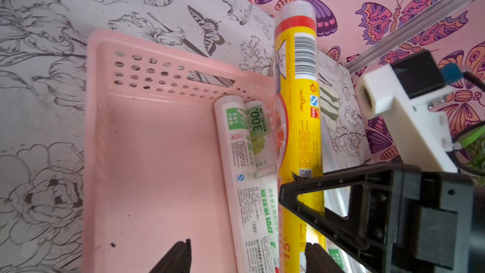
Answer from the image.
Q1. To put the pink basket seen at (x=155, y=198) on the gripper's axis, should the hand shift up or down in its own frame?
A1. down

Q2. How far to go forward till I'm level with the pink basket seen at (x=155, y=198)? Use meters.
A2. 0.112

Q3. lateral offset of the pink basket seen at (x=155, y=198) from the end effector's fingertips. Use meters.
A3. 0.113 left

